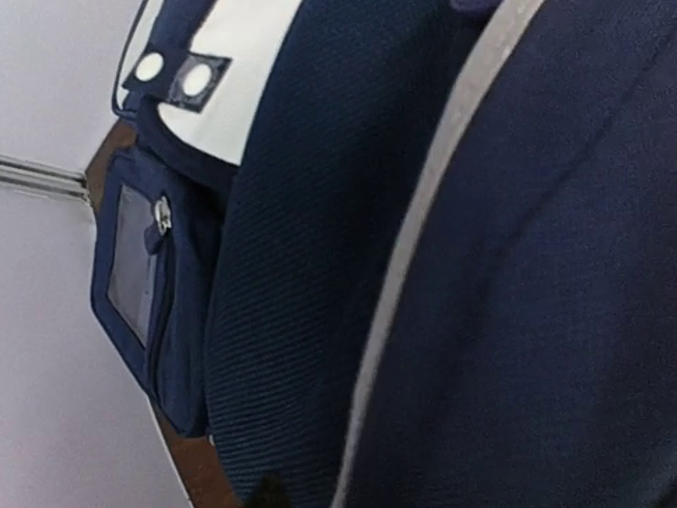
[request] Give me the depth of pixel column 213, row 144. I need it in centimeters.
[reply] Approximately 15.8 centimeters
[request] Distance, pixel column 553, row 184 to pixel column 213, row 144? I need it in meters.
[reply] Approximately 0.116 meters
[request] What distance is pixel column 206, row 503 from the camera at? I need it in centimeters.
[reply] Approximately 37.1 centimeters
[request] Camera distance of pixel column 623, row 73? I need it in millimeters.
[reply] Approximately 76 millimeters
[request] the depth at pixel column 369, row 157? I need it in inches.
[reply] Approximately 4.6 inches
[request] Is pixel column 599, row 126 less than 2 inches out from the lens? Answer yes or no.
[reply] No
